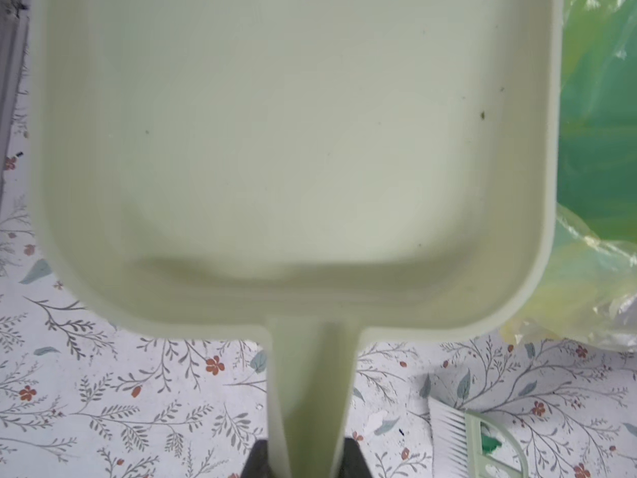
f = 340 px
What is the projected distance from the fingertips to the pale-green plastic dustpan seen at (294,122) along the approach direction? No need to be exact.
5 centimeters.
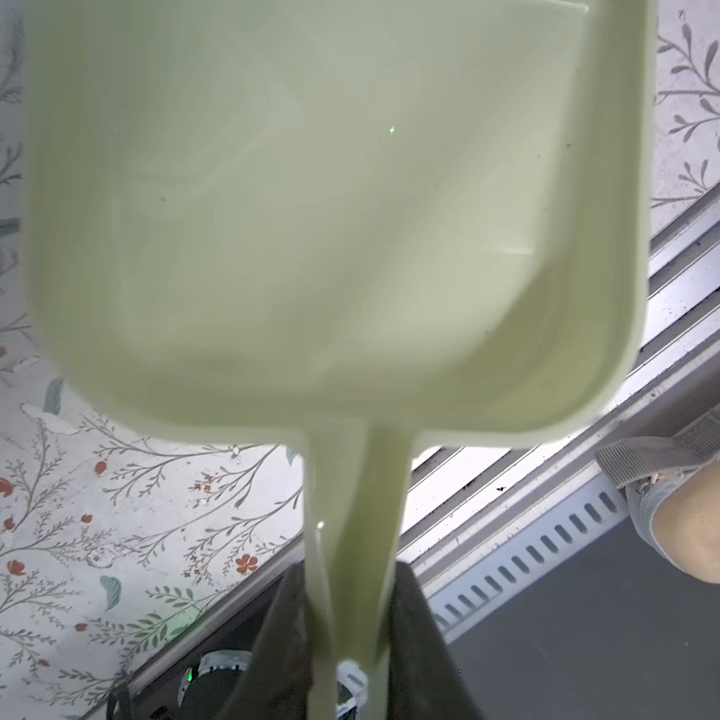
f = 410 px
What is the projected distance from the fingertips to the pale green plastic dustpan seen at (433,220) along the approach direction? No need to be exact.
5 centimeters.
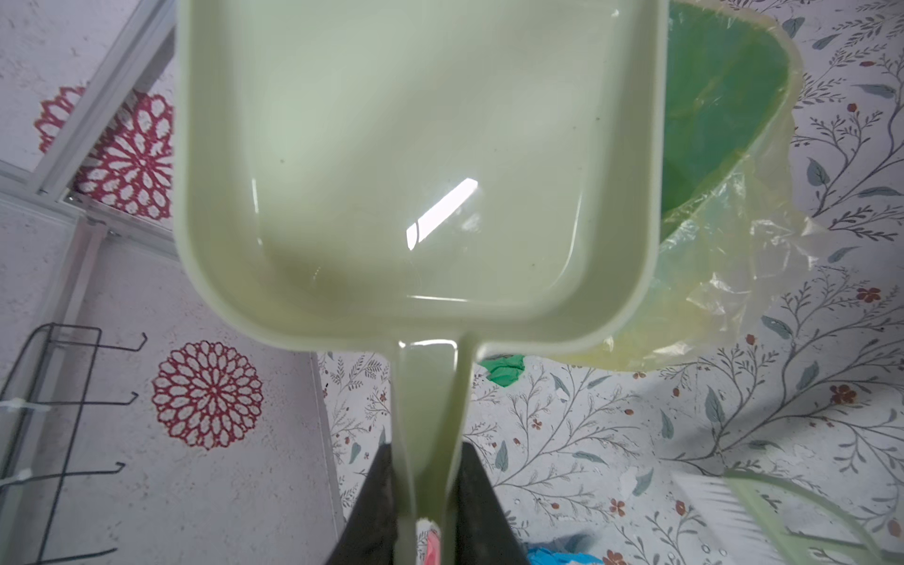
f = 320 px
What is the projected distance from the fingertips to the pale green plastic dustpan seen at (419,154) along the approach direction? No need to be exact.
4 centimeters.
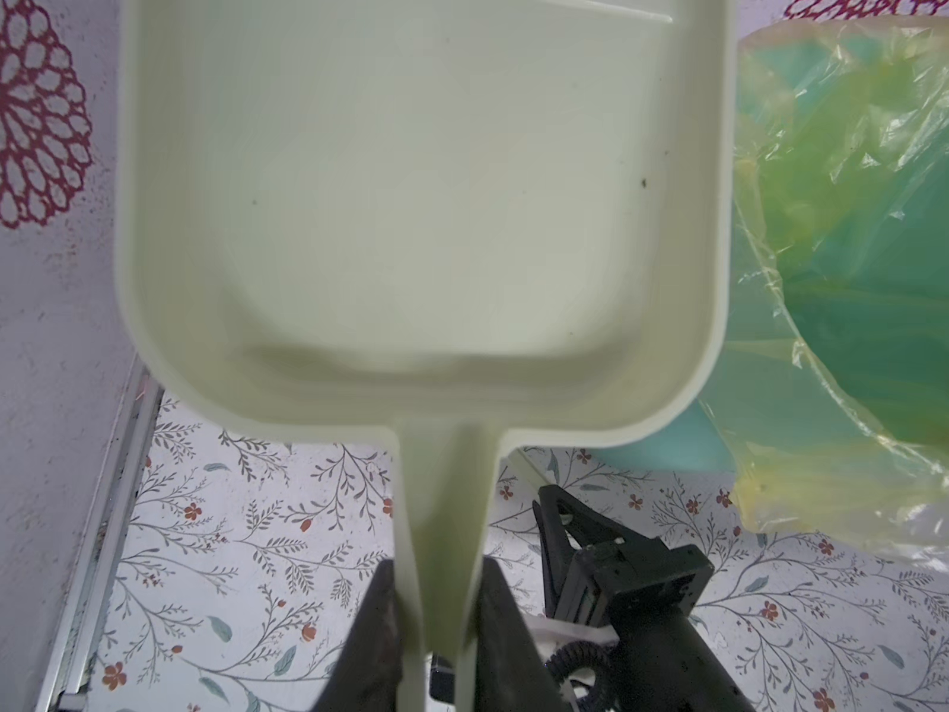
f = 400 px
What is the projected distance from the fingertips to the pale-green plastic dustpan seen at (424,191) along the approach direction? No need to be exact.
4 centimeters.
